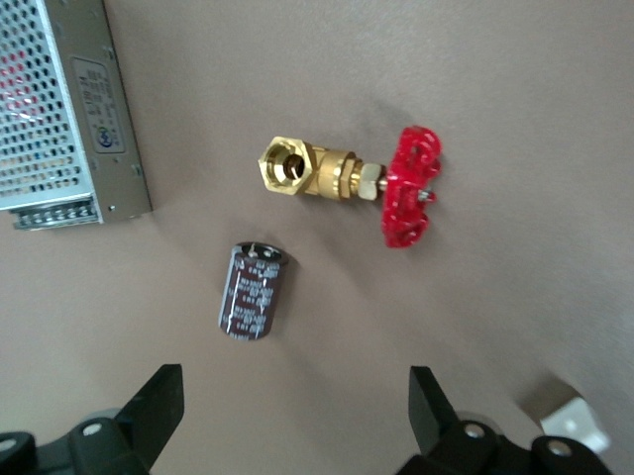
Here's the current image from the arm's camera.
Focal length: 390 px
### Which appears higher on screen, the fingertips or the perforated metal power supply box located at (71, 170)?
The perforated metal power supply box located at (71, 170) is higher in the photo.

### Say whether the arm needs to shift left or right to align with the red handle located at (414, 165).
I'm going with right.

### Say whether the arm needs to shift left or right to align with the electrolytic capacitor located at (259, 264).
I'm going with left.

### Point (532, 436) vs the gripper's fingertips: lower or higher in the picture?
Point (532, 436) is lower in the picture.

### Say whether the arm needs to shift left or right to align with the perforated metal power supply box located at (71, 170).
I'm going with left.

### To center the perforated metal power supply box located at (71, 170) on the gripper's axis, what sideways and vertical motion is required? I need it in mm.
Move the gripper 118 mm to the left and 96 mm up.

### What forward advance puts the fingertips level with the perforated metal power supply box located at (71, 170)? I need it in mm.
40 mm along the approach axis.

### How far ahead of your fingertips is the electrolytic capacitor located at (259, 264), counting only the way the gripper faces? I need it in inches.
1.2 in ahead.

